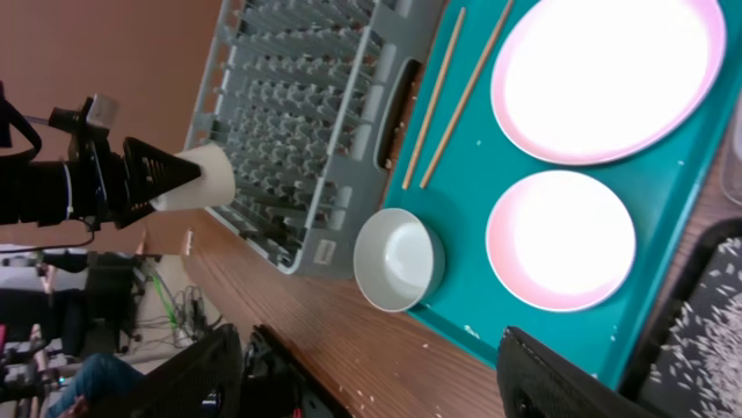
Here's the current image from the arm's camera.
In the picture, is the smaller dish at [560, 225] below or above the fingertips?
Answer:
above
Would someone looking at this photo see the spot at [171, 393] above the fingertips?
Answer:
no
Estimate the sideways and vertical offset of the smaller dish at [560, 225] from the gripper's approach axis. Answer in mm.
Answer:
right by 179 mm, down by 90 mm
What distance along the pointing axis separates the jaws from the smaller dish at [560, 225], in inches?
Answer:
10 in
